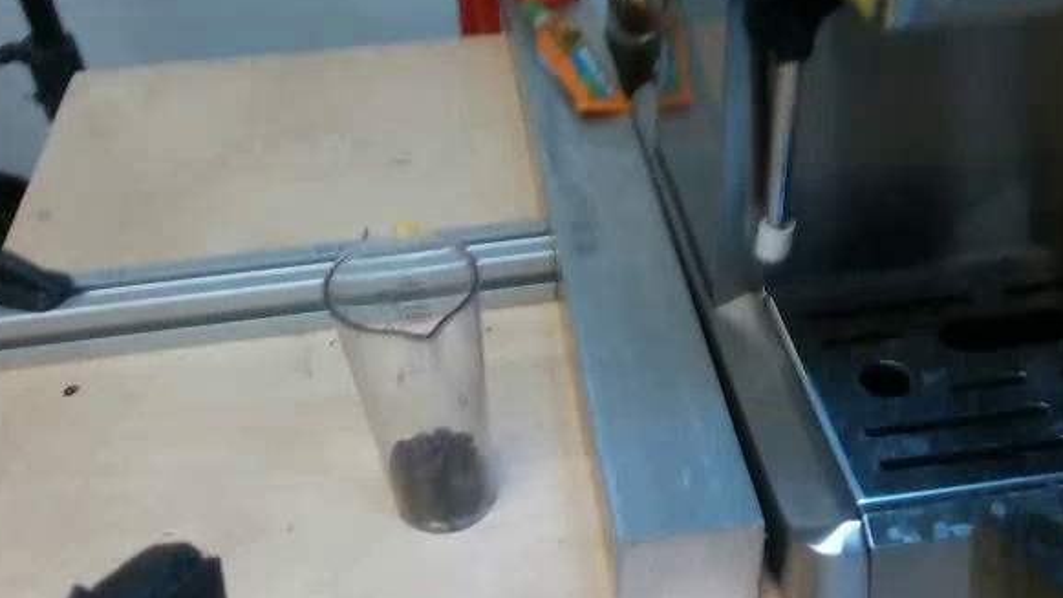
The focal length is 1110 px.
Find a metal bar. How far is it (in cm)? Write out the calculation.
Position in the image: (258, 293)
Opposite edges: (257, 255), (266, 333)
Apparent size = sqrt((266 - 257)**2 + (333 - 255)**2) = 79 px
Actual size ~ 3.6 cm
Depth = focal length * actual size / apparent size = 1110 * 3.6 / 79 = 50.6 cm
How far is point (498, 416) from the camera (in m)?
0.477
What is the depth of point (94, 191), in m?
0.610
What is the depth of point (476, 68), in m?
0.693
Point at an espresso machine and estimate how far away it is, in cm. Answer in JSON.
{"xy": [897, 172], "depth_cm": 41.8}
